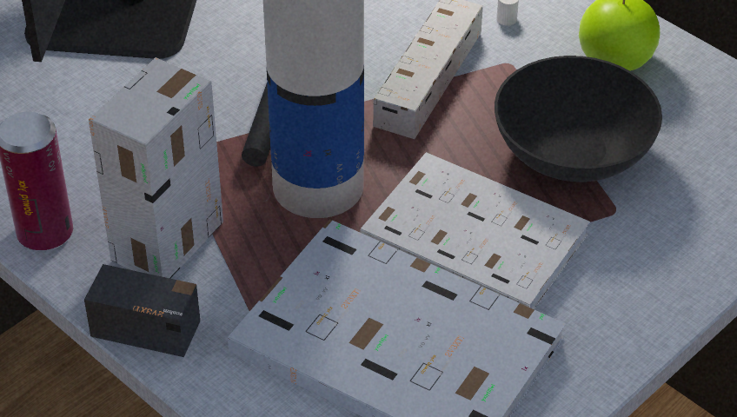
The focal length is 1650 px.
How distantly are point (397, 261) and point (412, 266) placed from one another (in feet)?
0.048

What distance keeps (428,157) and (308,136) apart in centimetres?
15.7

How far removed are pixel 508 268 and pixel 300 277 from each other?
18.9 centimetres

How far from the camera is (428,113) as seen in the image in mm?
1661

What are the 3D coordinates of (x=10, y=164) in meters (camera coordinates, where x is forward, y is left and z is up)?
(1.454, 0.315, 0.039)

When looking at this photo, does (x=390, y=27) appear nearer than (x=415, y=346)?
No

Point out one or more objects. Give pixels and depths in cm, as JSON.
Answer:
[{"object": "book", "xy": [394, 333], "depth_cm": 144.1}]

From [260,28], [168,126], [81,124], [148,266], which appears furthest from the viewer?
[260,28]

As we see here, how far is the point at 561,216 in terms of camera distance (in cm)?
154.4

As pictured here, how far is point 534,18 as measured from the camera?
69.94 inches

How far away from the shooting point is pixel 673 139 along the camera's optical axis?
1645 mm

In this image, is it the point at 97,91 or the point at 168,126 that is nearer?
the point at 168,126

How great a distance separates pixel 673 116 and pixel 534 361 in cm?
37.4

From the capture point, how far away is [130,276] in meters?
1.445

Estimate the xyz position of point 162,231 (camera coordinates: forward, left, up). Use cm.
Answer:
(146.1, 18.3, -2.0)

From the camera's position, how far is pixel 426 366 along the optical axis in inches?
55.74

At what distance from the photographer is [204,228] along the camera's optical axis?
1.531 meters

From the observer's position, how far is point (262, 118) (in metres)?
1.625
